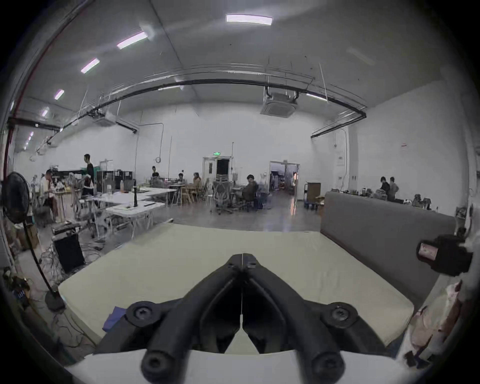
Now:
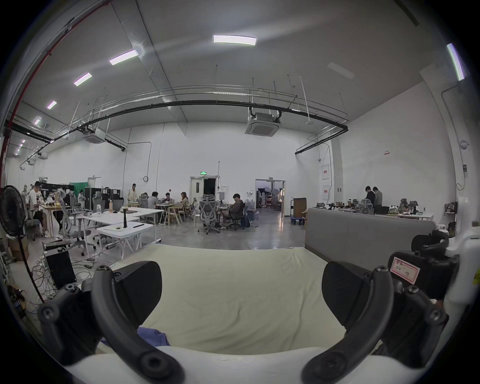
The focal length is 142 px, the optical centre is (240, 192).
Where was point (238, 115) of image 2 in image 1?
[254, 95]
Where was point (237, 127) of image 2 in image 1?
[252, 107]
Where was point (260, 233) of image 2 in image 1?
[273, 216]
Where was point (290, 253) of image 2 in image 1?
[305, 236]
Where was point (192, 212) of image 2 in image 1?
[204, 192]
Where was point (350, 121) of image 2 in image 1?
[369, 107]
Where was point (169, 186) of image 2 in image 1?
[182, 166]
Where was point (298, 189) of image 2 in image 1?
[312, 174]
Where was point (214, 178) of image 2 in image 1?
[227, 159]
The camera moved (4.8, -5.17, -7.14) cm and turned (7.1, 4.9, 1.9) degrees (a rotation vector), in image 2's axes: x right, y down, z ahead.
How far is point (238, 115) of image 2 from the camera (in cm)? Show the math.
In image 1: (254, 95)
Lens distortion: too large to triangulate
Depth ≈ 683.2 cm
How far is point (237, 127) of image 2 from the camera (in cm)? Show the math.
In image 1: (252, 107)
Lens distortion: too large to triangulate
Depth ≈ 765.5 cm
